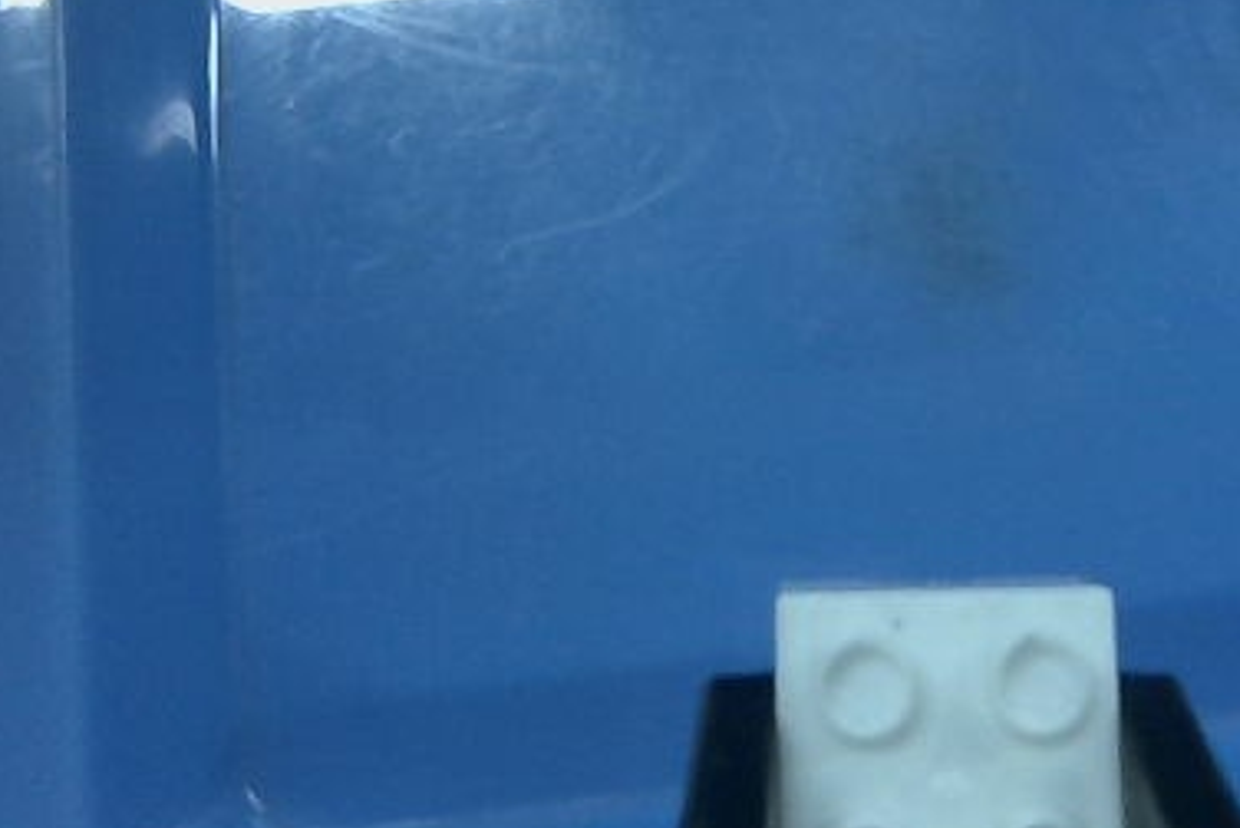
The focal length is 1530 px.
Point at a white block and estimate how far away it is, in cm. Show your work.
Location: (948, 714)
Opposite edges: (779, 774), (1115, 765)
Size in pixels = sqrt((1115 - 779)^2 + (774 - 765)^2) = 336 px
True size ≈ 3.1 cm
Depth = focal length * true size / size in pixels = 1530 * 3.1 / 336 = 14.1 cm
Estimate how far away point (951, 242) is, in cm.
23.4
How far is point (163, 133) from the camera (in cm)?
22.2
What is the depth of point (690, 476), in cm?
22.4
